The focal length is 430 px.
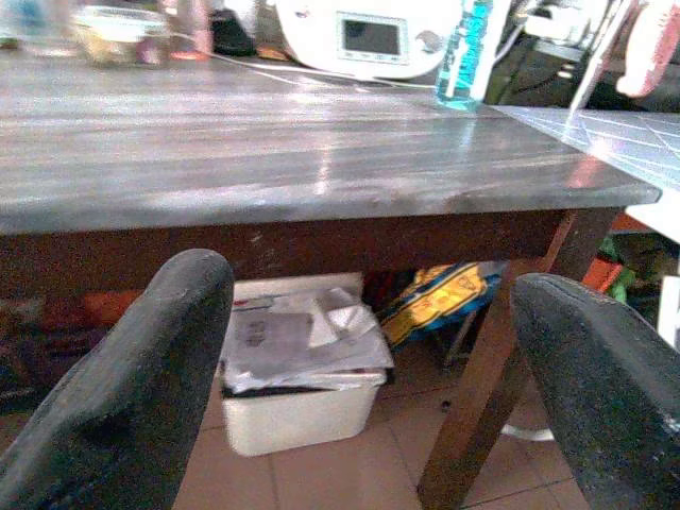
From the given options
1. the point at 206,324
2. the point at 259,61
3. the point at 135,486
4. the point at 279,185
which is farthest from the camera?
the point at 259,61

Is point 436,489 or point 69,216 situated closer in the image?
point 69,216

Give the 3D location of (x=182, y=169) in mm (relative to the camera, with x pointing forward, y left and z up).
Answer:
(319, 120, 62)

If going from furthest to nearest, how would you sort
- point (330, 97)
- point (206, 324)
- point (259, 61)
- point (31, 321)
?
point (31, 321) → point (259, 61) → point (330, 97) → point (206, 324)

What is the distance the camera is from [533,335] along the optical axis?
0.307 ft

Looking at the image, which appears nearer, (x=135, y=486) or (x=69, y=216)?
(x=135, y=486)

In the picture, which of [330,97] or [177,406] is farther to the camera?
[330,97]

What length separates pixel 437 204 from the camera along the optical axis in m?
0.340

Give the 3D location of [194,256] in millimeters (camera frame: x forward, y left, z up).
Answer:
(94, 32, -1)

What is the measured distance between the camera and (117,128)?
0.375m

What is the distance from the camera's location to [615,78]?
0.748 metres

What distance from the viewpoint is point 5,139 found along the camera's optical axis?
32.7 cm

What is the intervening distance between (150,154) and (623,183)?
0.430 meters

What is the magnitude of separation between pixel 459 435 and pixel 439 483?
0.490 ft

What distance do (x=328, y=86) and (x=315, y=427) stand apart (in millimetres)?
652

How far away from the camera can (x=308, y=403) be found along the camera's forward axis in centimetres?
81.8

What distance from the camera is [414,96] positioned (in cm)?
63.0

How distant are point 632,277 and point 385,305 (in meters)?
0.586

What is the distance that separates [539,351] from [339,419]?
0.857m

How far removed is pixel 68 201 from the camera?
0.262m

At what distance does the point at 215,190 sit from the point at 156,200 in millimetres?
39

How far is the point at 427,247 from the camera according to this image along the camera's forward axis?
401 millimetres

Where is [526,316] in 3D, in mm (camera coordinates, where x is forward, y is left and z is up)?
(97, -41, -14)
